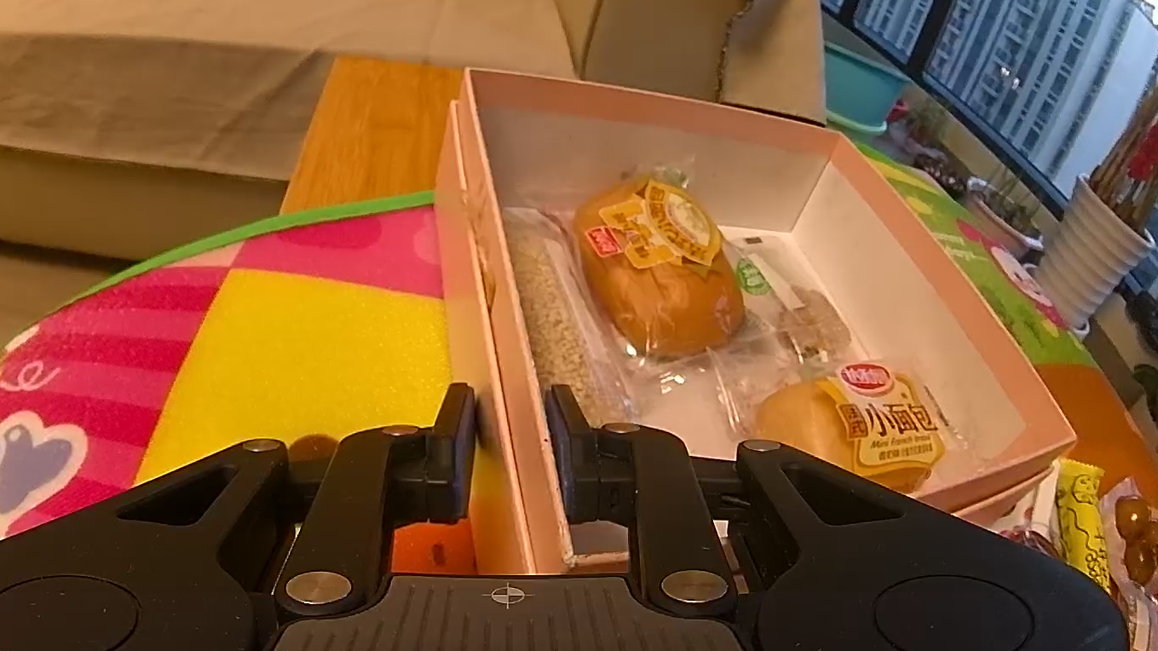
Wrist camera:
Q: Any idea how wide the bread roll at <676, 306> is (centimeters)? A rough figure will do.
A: roughly 5 centimeters
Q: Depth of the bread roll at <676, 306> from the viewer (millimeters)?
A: Roughly 222 millimeters.
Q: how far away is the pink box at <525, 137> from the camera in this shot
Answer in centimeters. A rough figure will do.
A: Estimated at 26 centimeters.
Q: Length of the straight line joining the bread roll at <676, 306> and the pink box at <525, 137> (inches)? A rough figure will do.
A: ~4 inches
